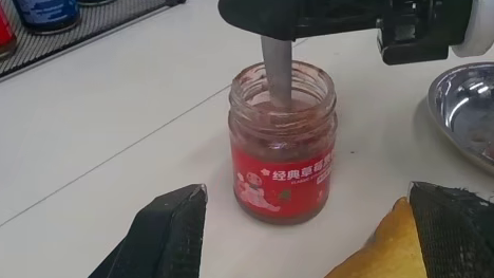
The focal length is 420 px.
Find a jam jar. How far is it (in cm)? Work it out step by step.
Position in the image: (282, 146)
Opposite edges: (231, 142), (334, 142)
Span in the image = 334 - 231 = 103 px
Physical span ≈ 5.2 cm
Depth = focal length × physical span / span in the image = 420 × 5.2 / 103 = 21.2 cm
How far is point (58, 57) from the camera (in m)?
0.386
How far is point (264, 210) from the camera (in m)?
0.230
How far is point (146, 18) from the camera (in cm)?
44.4
